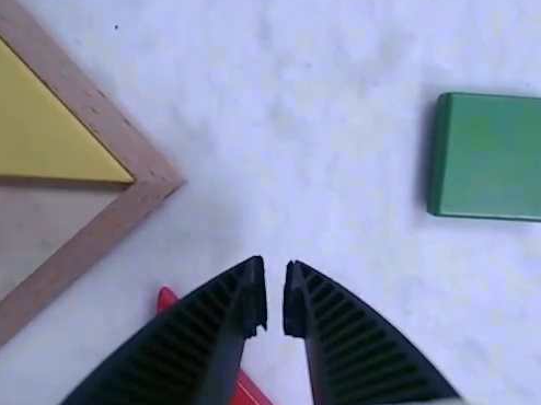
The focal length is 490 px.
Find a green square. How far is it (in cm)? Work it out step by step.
Location: (497, 155)
Edge pixels: (493, 219), (502, 96)
Apparent size = sqrt((502 - 493)^2 + (219 - 96)^2) = 123 px
Real size ≈ 3.4 cm
Depth = focal length * real size / apparent size = 490 * 3.4 / 123 = 13.5 cm
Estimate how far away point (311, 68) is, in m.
0.142
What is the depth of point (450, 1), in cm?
14.1
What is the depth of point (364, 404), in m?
0.083
